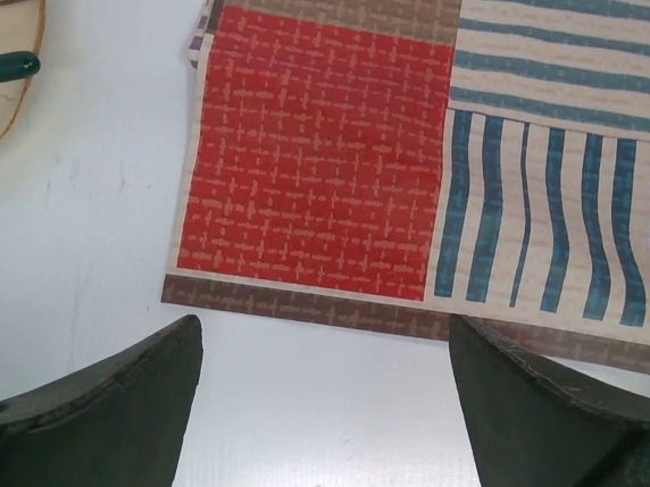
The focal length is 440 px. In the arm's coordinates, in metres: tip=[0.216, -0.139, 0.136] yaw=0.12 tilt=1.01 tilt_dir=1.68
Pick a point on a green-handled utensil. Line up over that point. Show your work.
Green-handled utensil: at (17, 65)
Going straight down, the gripper lands at: (325, 330)
Gap right in the picture ≈ -0.179 m
Gap up in the picture ≈ 0.156 m
Picture right, in the arm's axes = (cos(yaw), sin(yaw)) = (cos(0.12), sin(0.12)) = (0.993, 0.120)
Picture up, in the arm's axes = (-sin(yaw), cos(yaw)) = (-0.120, 0.993)
Move = gap right × picture right + gap up × picture up = -0.179 × (0.993, 0.120) + 0.156 × (-0.120, 0.993) = (-0.196, 0.133) m
Target = tip + move = (0.216, -0.139) + (-0.196, 0.133) = (0.020, -0.006) m
Distance to move = √((-0.196)² + 0.133²) = 0.237 m
Already lined up (within 0.02 m)? 0.237 ≥ 0.02, so no
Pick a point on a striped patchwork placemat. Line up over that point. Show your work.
Striped patchwork placemat: at (403, 164)
Going straight down, the gripper lands at: (325, 330)
Gap right in the picture ≈ 0.052 m
Gap up in the picture ≈ 0.107 m
Picture right, in the arm's axes = (cos(yaw), sin(yaw)) = (cos(0.12), sin(0.12)) = (0.993, 0.120)
Picture up, in the arm's axes = (-sin(yaw), cos(yaw)) = (-0.120, 0.993)
Move = gap right × picture right + gap up × picture up = 0.052 × (0.993, 0.120) + 0.107 × (-0.120, 0.993) = (0.039, 0.112) m
Target = tip + move = (0.216, -0.139) + (0.039, 0.112) = (0.255, -0.027) m
Distance to move = √(0.039² + 0.112²) = 0.119 m
Already lined up (within 0.02 m)? 0.119 ≥ 0.02, so no
